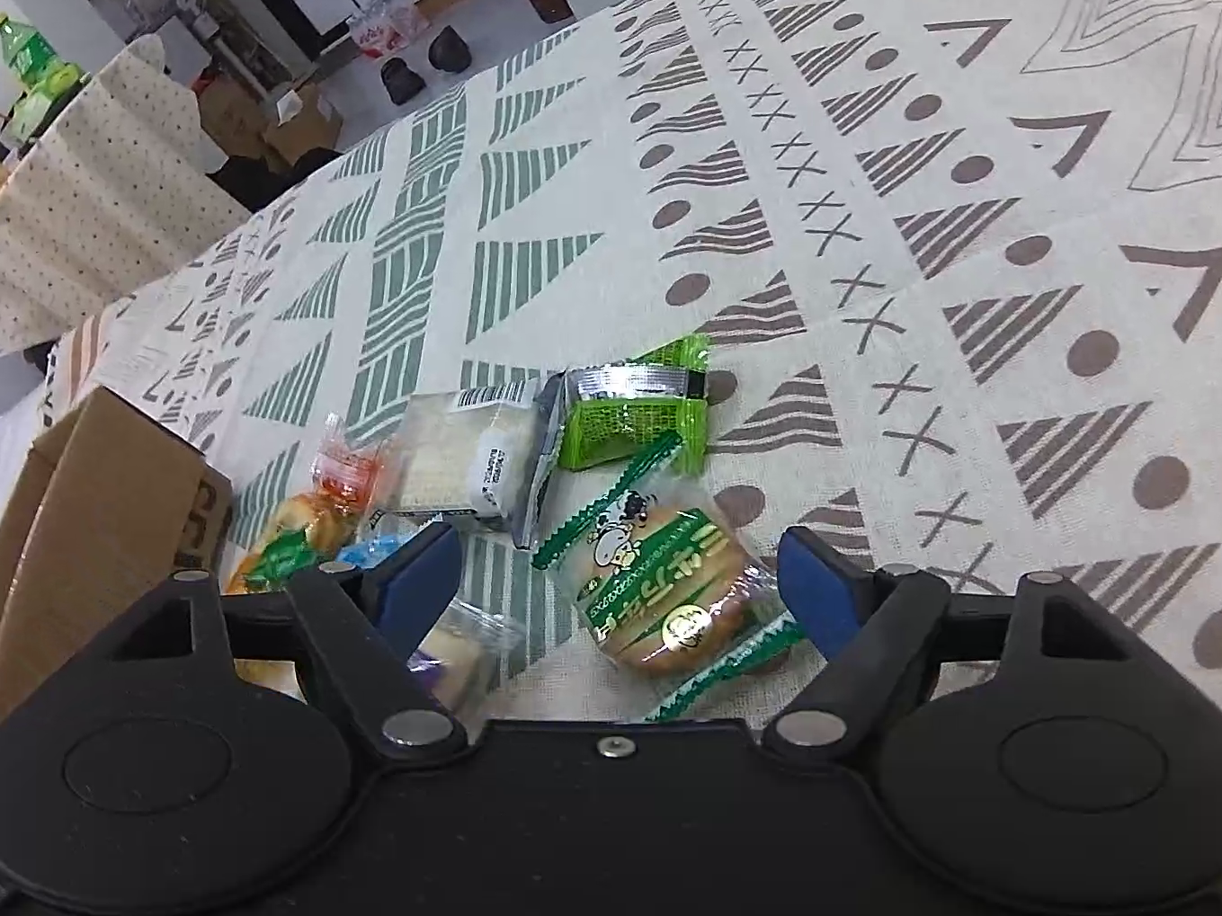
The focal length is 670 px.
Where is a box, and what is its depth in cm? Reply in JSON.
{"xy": [315, 127], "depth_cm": 185.4}
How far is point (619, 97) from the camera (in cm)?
36.7
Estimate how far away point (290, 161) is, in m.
1.869
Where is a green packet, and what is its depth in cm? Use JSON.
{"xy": [624, 407], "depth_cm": 20.9}
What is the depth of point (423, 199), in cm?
41.0
